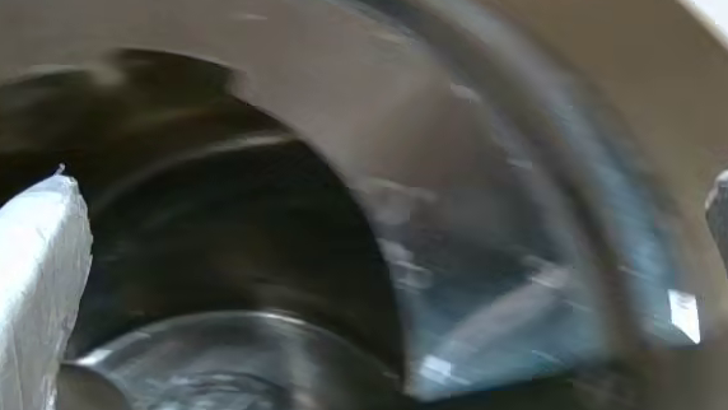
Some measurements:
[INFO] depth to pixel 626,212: 16.0 cm
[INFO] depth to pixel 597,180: 16.4 cm
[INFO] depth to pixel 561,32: 18.4 cm
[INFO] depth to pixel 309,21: 18.6 cm
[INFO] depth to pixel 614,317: 15.1 cm
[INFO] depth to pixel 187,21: 18.5 cm
